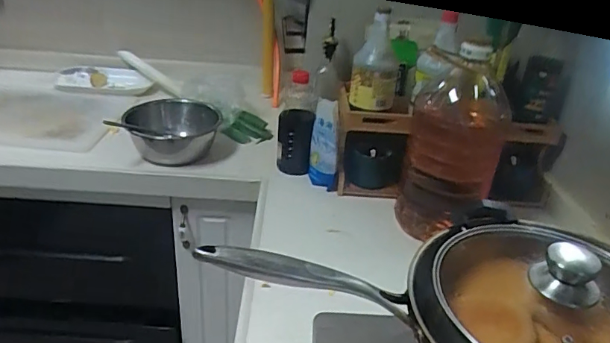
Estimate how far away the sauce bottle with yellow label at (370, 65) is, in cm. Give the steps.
Endpoints: (383, 7), (369, 111)
Actual size ~ 21.9 cm
Size in pixels = sqrt((383 - 369)**2 + (111 - 7)**2) = 105 px
Focal length ~ 480 px
Depth = focal length * actual size / size in pixels = 480 * 21.9 / 105 = 100.1 cm
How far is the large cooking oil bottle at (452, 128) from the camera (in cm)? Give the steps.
Endpoints: (471, 39), (436, 232)
Actual size ~ 33.5 cm
Size in pixels = sqrt((471 - 436)**2 + (232 - 39)**2) = 196 px
Depth = focal length * actual size / size in pixels = 480 * 33.5 / 196 = 82.0 cm
